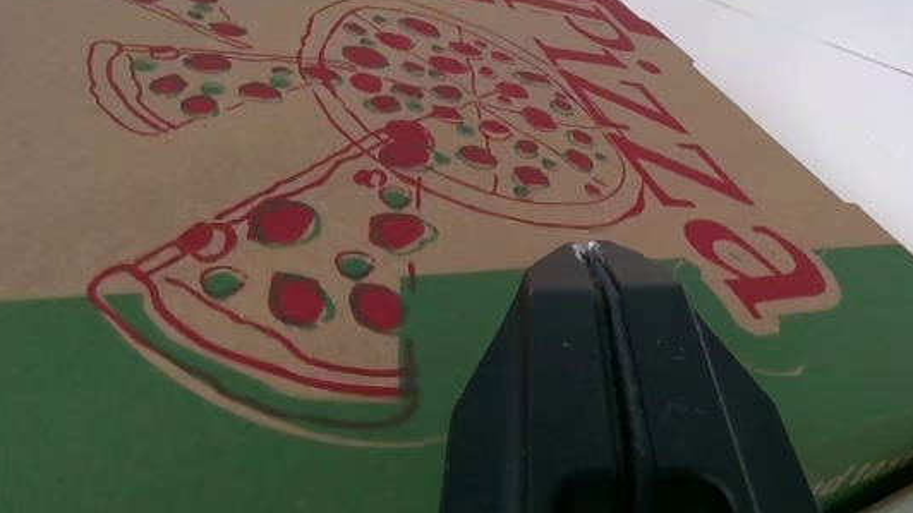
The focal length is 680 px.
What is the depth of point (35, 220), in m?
0.095
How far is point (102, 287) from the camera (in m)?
0.091
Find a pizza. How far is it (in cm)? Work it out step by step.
Pixel: (477, 122)
Endpoints: (301, 48), (639, 183)
Size in pixels = √((639 - 301)² + (183 - 48)²) = 364 px
Physical size ≈ 8.3 cm
Depth = focal length × physical size / size in pixels = 680 × 8.3 / 364 = 15.5 cm
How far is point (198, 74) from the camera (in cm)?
13.2
